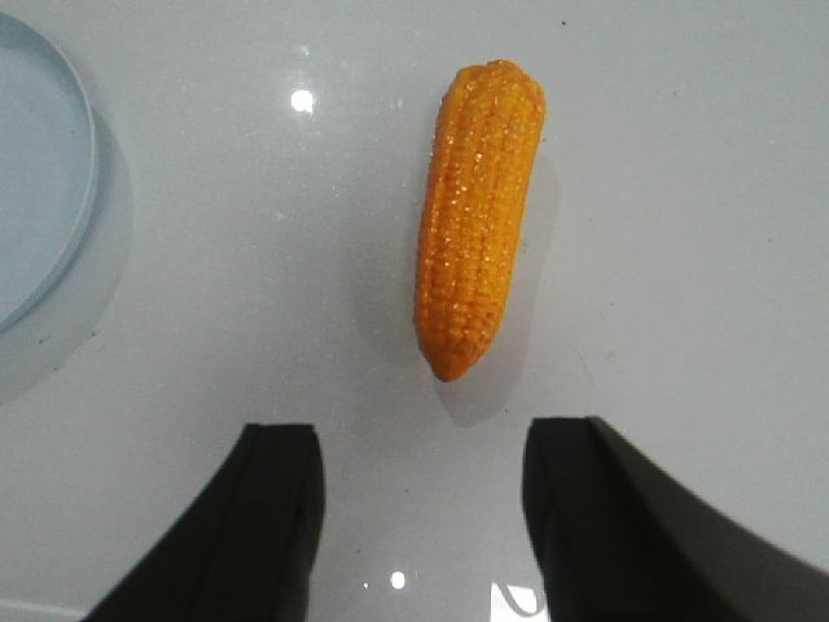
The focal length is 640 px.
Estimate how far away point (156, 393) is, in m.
0.286
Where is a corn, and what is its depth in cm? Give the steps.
Pixel: (490, 117)
Edges: (437, 376), (502, 60)
Apparent size = √((502 − 437)² + (376 − 60)²) = 323 px
Actual size ≈ 13.6 cm
Distance from the camera = focal length × actual size / apparent size = 640 × 13.6 / 323 = 26.9 cm
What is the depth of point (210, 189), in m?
0.309
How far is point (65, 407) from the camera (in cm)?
28.7
